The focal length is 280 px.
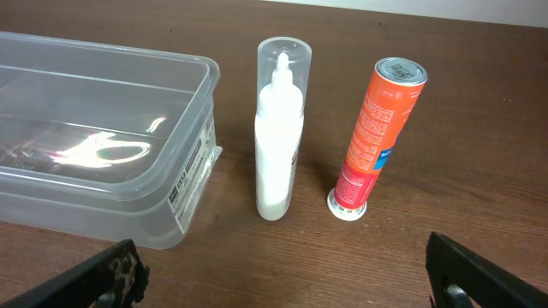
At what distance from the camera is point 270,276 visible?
0.21m

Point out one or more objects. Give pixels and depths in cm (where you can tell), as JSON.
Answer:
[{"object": "orange tube", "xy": [373, 137], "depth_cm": 17.3}, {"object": "clear cap", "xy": [283, 72]}]

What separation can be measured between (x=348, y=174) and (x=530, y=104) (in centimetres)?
32.3

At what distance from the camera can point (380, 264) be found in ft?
0.71

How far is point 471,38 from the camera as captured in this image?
1.562 feet

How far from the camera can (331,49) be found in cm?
43.8

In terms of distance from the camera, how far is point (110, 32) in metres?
0.46

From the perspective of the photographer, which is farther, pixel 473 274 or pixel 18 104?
pixel 18 104

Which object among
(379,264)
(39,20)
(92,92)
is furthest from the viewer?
(39,20)

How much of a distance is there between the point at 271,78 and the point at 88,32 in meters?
0.46

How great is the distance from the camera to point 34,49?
24.5 cm

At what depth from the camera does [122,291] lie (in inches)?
3.17

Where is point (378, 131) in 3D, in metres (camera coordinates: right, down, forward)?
(0.065, -0.013, 0.168)

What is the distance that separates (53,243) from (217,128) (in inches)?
7.02

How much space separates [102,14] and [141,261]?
1.886 ft

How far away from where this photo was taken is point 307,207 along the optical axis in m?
0.25

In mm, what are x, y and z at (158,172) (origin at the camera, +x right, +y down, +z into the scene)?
(-65, 11, 159)

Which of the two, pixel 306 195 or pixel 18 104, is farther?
pixel 18 104
